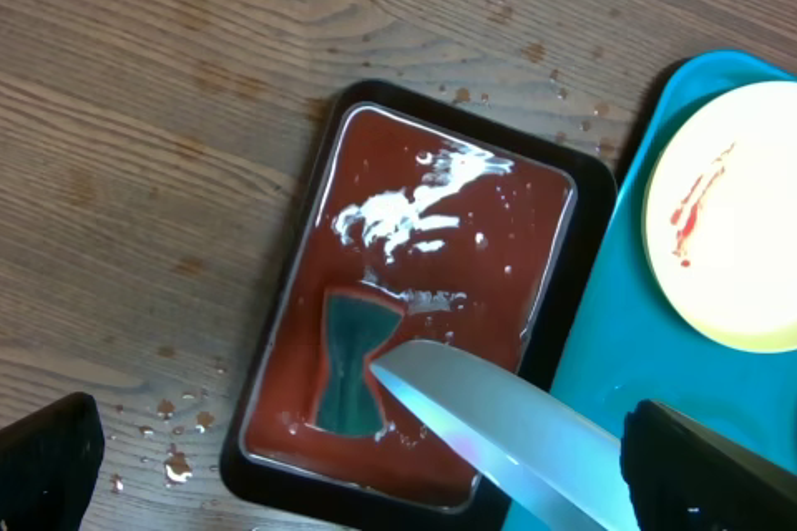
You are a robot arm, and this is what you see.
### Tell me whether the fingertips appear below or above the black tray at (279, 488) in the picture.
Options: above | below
above

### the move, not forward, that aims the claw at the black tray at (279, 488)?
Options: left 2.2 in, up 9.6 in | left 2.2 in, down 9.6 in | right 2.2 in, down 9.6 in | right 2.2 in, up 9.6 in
left 2.2 in, down 9.6 in

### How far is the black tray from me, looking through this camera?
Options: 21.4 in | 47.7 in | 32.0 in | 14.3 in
14.3 in

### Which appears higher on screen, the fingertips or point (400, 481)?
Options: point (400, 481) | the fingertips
the fingertips

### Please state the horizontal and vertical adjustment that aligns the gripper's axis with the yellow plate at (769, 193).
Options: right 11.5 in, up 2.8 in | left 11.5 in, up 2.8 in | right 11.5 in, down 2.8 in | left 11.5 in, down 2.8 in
right 11.5 in, down 2.8 in

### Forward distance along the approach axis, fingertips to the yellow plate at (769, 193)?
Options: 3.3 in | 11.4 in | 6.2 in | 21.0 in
11.4 in

